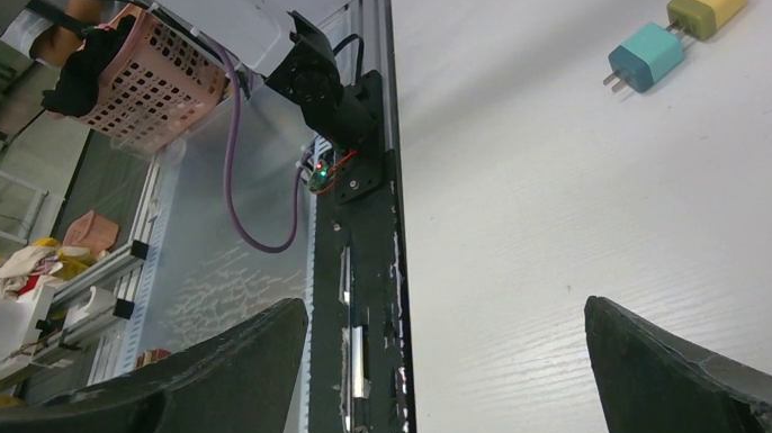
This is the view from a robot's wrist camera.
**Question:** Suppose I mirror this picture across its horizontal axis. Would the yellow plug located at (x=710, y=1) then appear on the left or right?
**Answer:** right

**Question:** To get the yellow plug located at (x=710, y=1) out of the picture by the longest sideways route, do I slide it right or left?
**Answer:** left

